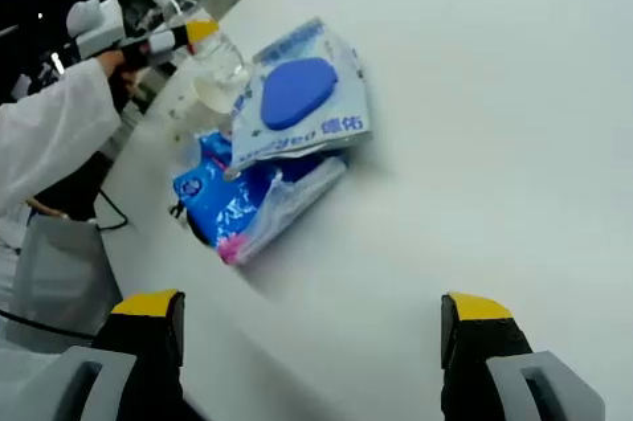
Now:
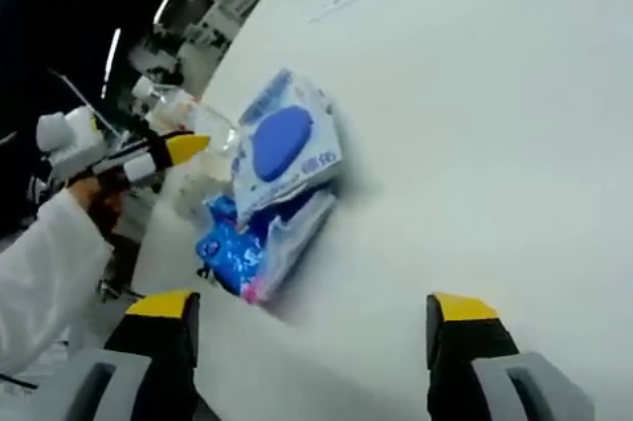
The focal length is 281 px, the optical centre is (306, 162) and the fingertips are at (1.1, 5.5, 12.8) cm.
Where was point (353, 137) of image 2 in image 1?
[379, 109]
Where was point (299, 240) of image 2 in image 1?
[297, 205]
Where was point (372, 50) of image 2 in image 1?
[419, 28]
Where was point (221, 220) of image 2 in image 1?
[209, 159]
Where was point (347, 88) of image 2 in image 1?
[381, 56]
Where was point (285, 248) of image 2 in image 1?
[280, 210]
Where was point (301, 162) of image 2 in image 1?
[320, 120]
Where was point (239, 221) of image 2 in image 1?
[231, 166]
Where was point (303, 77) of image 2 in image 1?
[336, 32]
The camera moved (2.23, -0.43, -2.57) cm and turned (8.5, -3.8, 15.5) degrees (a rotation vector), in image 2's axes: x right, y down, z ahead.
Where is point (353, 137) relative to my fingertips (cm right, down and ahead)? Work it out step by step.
Same point in image 1: (379, 109)
Lens distortion: small
With the camera's turn undone = (379, 109) rotated by (-8.5, 3.8, -15.5) degrees = (386, 130)
Disparity in x = 386 - 353 = 33 px
Pixels from centre = 386 - 306 = 80 px
Depth = (focal length * move right - pixels from centre * move ahead) / disparity = (281 * 2.23 - 80 * (-2.57)) / 33 = (626.63 - (-205.6)) / 33 = 832.23 / 33 = 25.2 cm
Right of the camera = (x - centre x) * depth / focal length = (353 - 306) * 25.2 / 281 = 4.2 cm
Down from the camera = (y - centre y) * depth / focal length = (137 - 162) * 25.2 / 281 = -2.2 cm
From the fingertips = (right, down, depth) - fingertips = (4.2, -2.2, 25.2) - (1.1, 5.5, 12.8) = (3.1, -7.7, 12.4) cm
Is that point where the fingertips would close? no
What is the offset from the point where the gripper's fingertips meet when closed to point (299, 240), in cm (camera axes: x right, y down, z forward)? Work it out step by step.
Same point in image 1: (297, 205)
Lens distortion: small
With the camera's turn undone = (297, 205) rotated by (-8.5, 3.8, -15.5) degrees = (333, 247)
Disparity in x = 333 - 299 = 34 px
Pixels from centre = 333 - 306 = 27 px
Depth = (focal length * move right - pixels from centre * move ahead) / disparity = (281 * 2.23 - 27 * (-2.57)) / 34 = (626.63 - (-69.39)) / 34 = 696.02 / 34 = 20.5 cm
Right of the camera = (x - centre x) * depth / focal length = (299 - 306) * 20.5 / 281 = -0.5 cm
Down from the camera = (y - centre y) * depth / focal length = (240 - 162) * 20.5 / 281 = 5.7 cm
From the fingertips = (right, down, depth) - fingertips = (-0.5, 5.7, 20.5) - (1.1, 5.5, 12.8) = (-1.6, 0.2, 7.7) cm
Is that point where the fingertips would close? no
